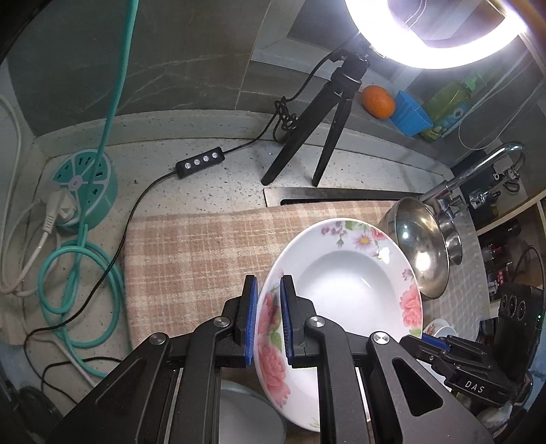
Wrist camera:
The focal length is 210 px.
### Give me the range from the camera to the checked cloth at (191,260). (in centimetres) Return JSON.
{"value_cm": 19.7}

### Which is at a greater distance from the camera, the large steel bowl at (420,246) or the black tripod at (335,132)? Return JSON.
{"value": "large steel bowl"}

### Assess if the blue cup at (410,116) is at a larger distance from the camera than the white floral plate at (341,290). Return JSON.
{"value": true}

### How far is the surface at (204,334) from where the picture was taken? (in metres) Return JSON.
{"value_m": 0.069}

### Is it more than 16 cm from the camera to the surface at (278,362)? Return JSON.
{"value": false}

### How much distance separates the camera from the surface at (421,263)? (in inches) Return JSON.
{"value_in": 10.2}

